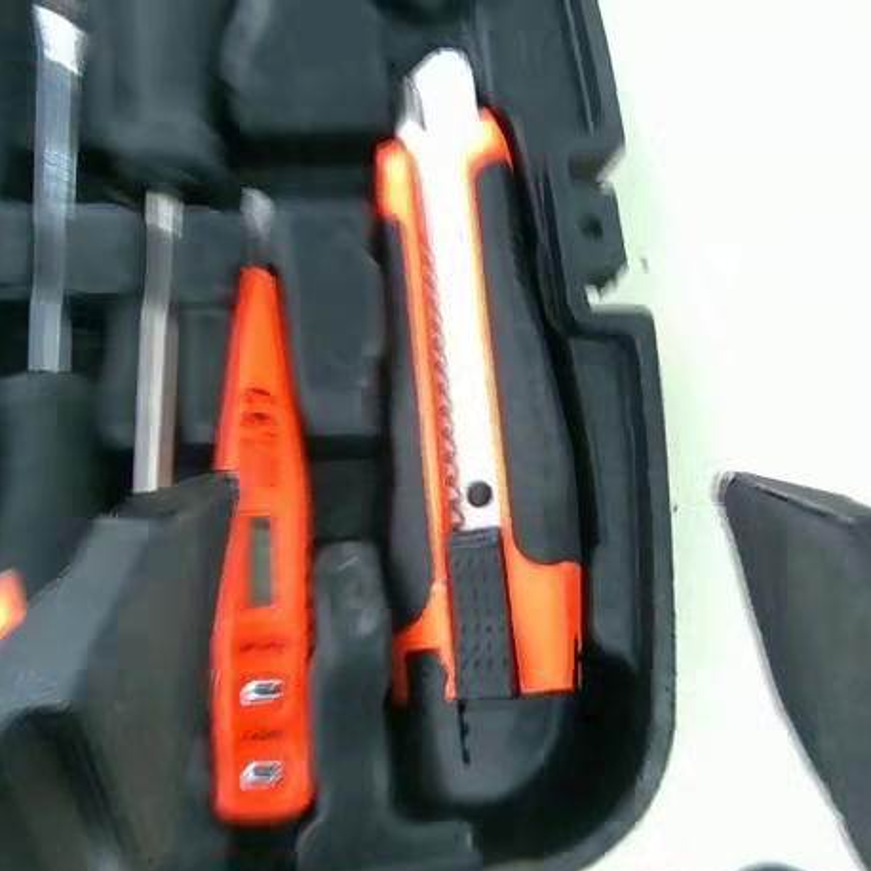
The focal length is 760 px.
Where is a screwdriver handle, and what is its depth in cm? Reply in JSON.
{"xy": [158, 46], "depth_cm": 16.2}
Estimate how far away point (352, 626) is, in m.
0.141
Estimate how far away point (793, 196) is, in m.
0.193
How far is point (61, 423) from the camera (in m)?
0.145
